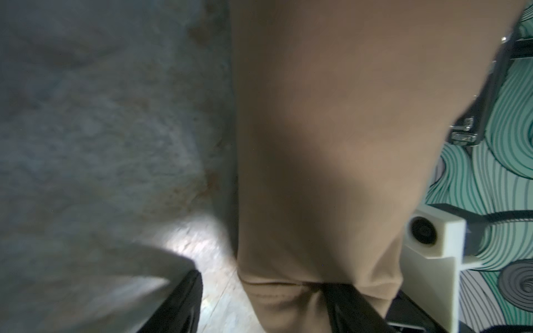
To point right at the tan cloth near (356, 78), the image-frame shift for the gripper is up.
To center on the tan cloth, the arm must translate right.
